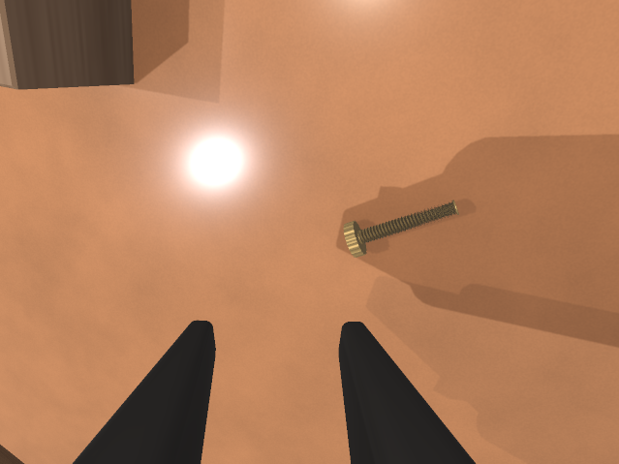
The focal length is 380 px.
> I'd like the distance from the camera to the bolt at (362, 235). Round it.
Approximately 0.12 metres.
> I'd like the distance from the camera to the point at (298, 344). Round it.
Approximately 0.16 metres.
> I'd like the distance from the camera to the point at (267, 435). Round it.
Approximately 0.18 metres.
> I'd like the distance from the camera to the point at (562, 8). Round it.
Approximately 0.10 metres.
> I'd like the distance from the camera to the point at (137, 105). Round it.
Approximately 0.13 metres.
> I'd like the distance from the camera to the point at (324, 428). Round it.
Approximately 0.17 metres.
